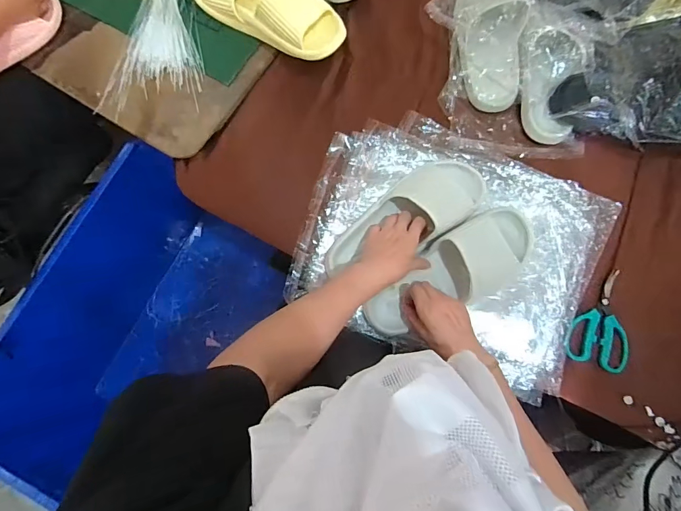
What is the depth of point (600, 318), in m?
0.57
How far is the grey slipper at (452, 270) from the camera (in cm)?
57.4
